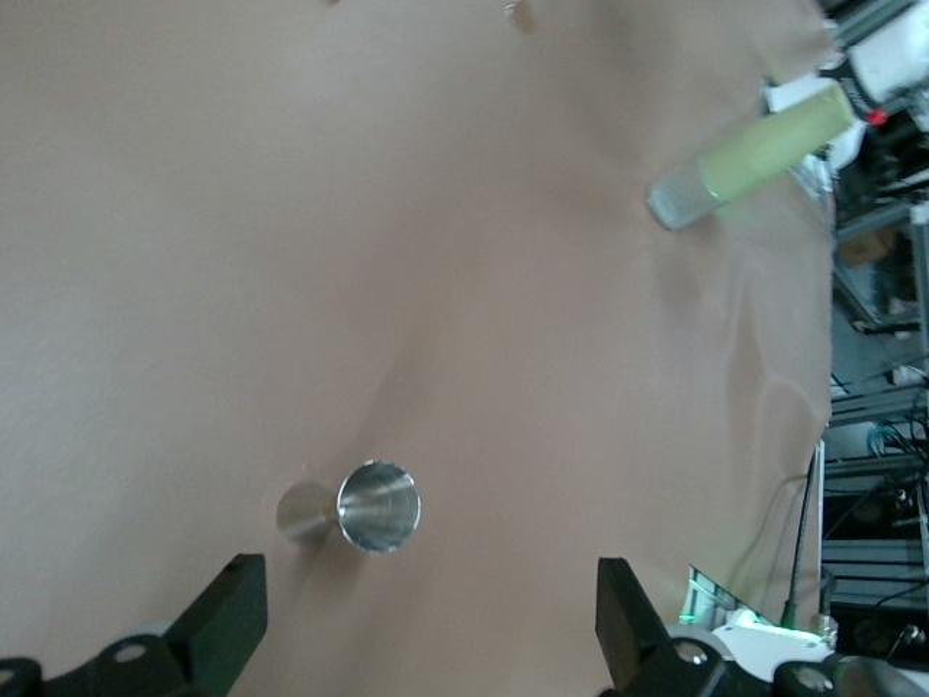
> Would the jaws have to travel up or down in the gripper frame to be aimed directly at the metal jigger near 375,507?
down
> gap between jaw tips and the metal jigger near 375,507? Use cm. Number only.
15.1
